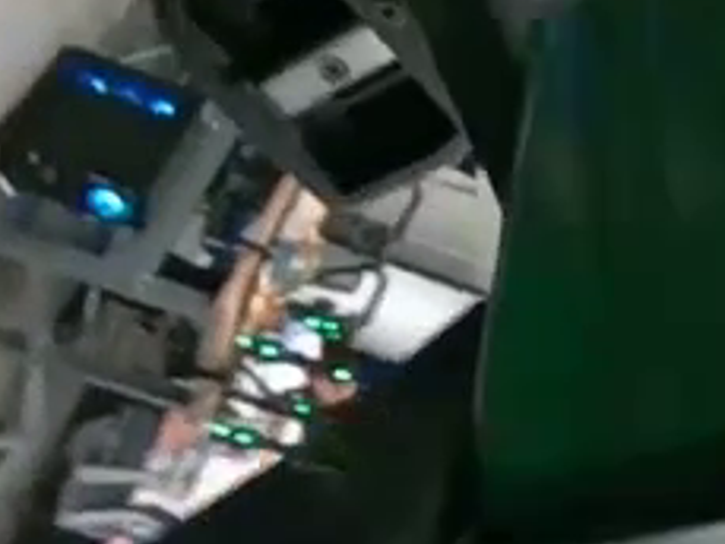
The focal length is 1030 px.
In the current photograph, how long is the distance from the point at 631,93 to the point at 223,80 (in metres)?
0.120

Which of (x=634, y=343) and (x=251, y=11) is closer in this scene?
(x=634, y=343)

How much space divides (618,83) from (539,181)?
1.5 cm

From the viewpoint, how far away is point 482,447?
3.18 inches

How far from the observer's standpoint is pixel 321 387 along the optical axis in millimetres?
3982

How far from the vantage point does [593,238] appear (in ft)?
0.308

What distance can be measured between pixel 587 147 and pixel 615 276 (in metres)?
0.019

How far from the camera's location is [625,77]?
10.8cm

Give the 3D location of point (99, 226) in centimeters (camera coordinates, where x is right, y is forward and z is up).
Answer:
(-83.6, 371.3, 16.3)

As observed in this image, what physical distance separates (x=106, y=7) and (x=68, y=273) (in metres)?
0.966

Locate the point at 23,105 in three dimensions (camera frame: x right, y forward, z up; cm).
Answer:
(-106.1, 364.2, 54.9)

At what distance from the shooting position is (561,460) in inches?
3.10

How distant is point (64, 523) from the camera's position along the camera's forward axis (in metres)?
4.597

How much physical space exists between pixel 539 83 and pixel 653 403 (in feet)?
0.160

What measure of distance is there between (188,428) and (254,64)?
4.046 meters

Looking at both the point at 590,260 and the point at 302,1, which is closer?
the point at 590,260

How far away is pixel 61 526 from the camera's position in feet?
15.145

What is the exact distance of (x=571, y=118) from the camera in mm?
108

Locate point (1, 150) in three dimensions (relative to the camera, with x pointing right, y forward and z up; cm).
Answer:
(-110.0, 357.5, 39.6)

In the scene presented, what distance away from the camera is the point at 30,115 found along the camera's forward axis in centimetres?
362.9
